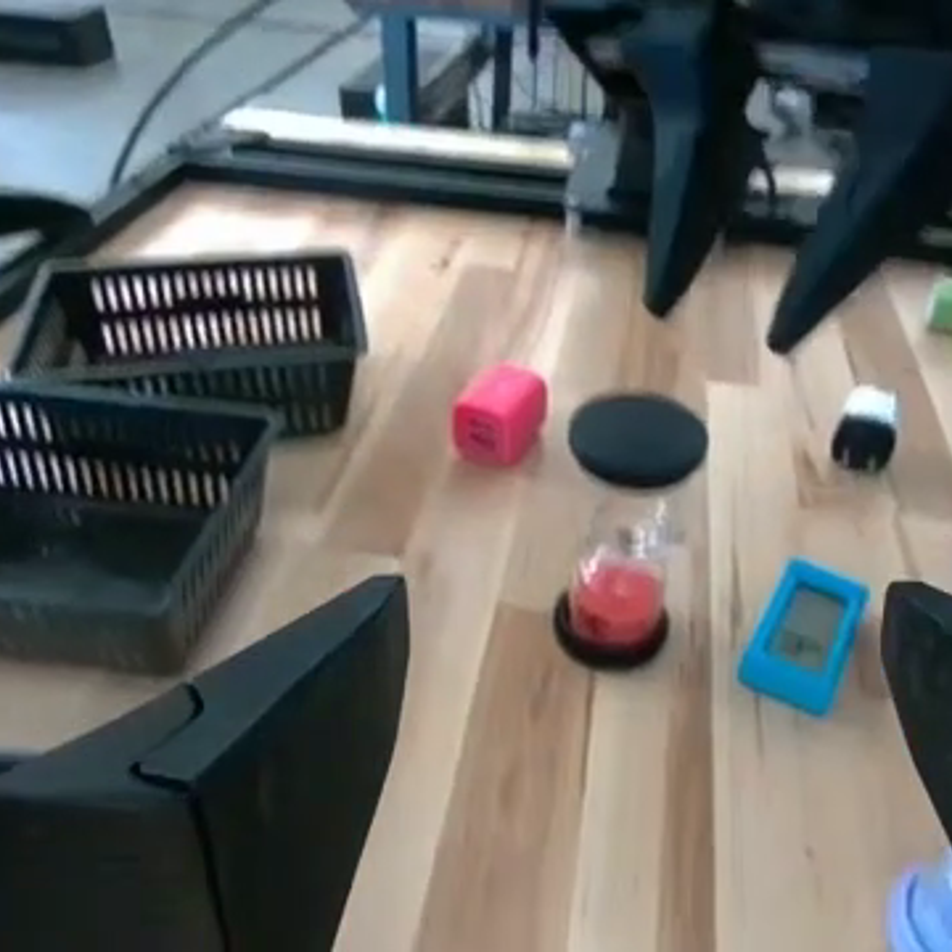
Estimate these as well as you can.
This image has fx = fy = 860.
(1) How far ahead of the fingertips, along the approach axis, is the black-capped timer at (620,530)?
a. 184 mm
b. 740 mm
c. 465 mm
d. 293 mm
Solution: a.
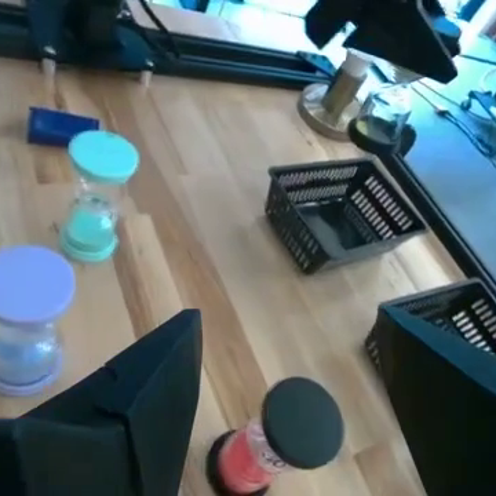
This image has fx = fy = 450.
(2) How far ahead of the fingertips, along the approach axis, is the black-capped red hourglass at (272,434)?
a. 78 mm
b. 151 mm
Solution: a.
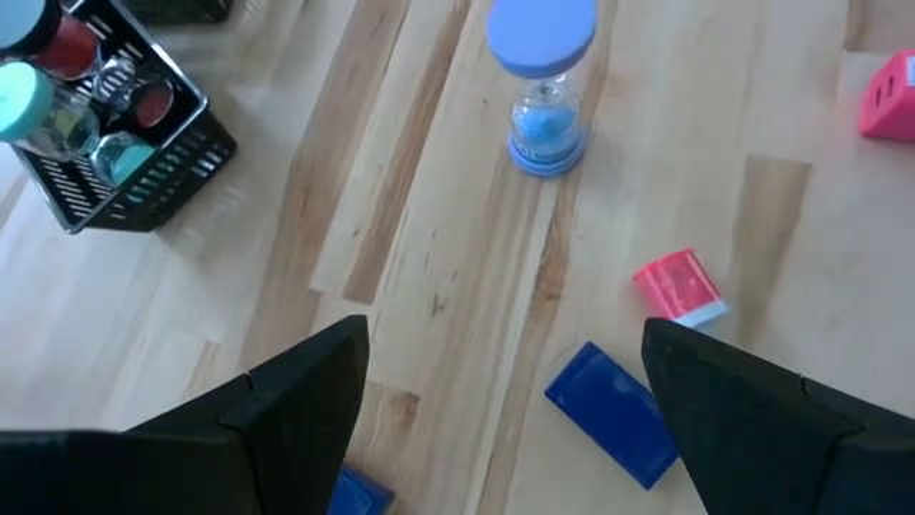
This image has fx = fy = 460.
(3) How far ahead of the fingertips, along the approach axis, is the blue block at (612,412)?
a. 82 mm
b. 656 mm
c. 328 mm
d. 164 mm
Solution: a.
